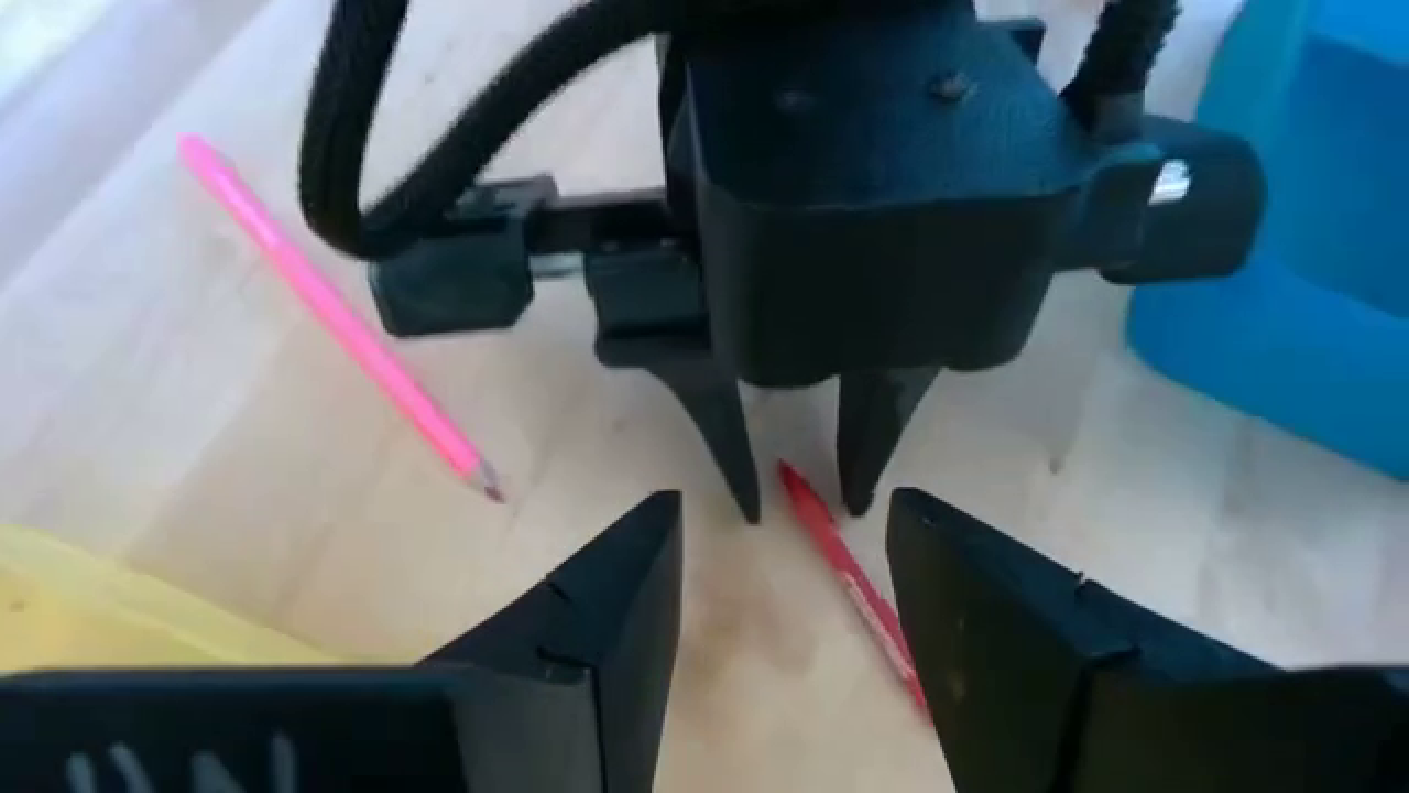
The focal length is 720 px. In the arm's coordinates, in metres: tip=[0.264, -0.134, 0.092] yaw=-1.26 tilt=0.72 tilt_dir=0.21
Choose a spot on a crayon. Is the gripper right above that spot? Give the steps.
Crayon: pixel (837, 560)
Going straight down, the gripper lands at: (715, 599)
Error right in the picture ≈ 0.035 m
Error up in the picture ≈ 0.011 m
Picture right, in the arm's axes = (cos(yaw), sin(yaw)) = (cos(-1.26), sin(-1.26)) = (0.306, -0.952)
Picture up, in the arm's axes = (-sin(yaw), cos(yaw)) = (0.952, 0.306)
Move = error right × picture right + error up × picture up = 0.035 × (0.306, -0.952) + 0.011 × (0.952, 0.306) = (0.021, -0.030) m
Target = tip + move = (0.264, -0.134) + (0.021, -0.030) = (0.285, -0.164) m
Distance to move = √(0.021² + (-0.030)²) = 0.037 m
Lined up (within 0.02 m)? 0.037 ≥ 0.02, so no
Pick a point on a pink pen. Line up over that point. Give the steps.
Pink pen: pixel (331, 309)
Going straight down, the gripper lands at: (715, 599)
Error right in the picture ≈ -0.124 m
Error up in the picture ≈ 0.089 m
Picture right, in the arm's axes = (cos(yaw), sin(yaw)) = (cos(-1.26), sin(-1.26)) = (0.306, -0.952)
Picture up, in the arm's axes = (-sin(yaw), cos(yaw)) = (0.952, 0.306)
Move = error right × picture right + error up × picture up = -0.124 × (0.306, -0.952) + 0.089 × (0.952, 0.306) = (0.047, 0.145) m
Target = tip + move = (0.264, -0.134) + (0.047, 0.145) = (0.311, 0.011) m
Distance to move = √(0.047² + 0.145²) = 0.152 m
Lined up before moving (within 0.02 m)? 0.152 ≥ 0.02, so no
